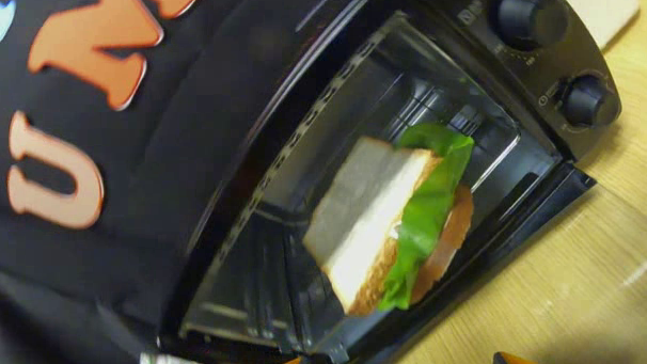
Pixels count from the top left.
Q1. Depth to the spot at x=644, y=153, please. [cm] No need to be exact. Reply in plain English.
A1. From the lens, the spot at x=644, y=153 is about 17 centimetres away.

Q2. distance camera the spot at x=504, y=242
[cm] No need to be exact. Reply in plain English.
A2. From the lens, the spot at x=504, y=242 is about 21 centimetres away.

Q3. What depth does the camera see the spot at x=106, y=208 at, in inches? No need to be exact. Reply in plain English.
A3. The z-distance from the camera to the spot at x=106, y=208 is 27 inches.

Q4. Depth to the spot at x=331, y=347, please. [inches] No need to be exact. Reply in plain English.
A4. In camera coordinates, the spot at x=331, y=347 has a depth of 9 inches.

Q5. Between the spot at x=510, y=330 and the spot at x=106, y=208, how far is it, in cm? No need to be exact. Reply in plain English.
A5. Between the spot at x=106, y=208 and the spot at x=510, y=330, the distance is 79 centimetres.

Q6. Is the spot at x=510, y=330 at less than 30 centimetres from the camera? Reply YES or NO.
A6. YES

